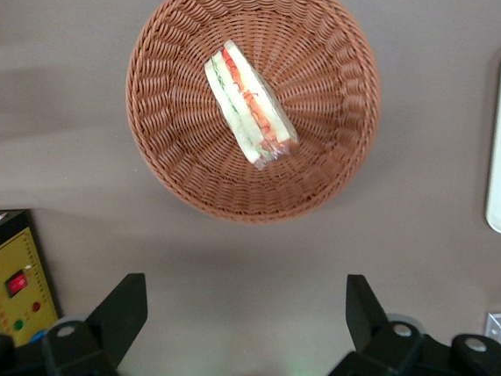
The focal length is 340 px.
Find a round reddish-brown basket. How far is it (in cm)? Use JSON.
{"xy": [167, 140], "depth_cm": 43.5}
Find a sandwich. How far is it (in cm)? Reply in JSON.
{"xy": [249, 106], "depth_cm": 34.8}
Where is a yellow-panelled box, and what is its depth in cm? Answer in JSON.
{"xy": [17, 292], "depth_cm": 47.0}
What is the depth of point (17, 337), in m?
0.467
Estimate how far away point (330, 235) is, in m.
0.504
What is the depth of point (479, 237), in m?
0.500
